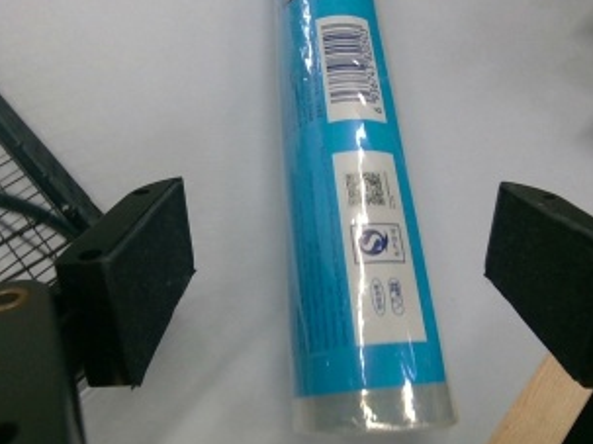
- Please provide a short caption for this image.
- Blue cylindrical package between black gripper jaws
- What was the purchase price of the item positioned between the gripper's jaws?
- The price cannot be determined from the photo.
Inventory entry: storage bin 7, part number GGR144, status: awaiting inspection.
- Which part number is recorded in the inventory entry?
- GGR144
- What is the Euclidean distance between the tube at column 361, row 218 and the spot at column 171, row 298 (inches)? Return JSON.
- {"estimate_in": 3.4}
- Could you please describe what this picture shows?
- A blue cylindrical package with a barcode and printed white panels lies on a pale surface between two black gripper jaws, with part of a dark wire basket visible at the left.
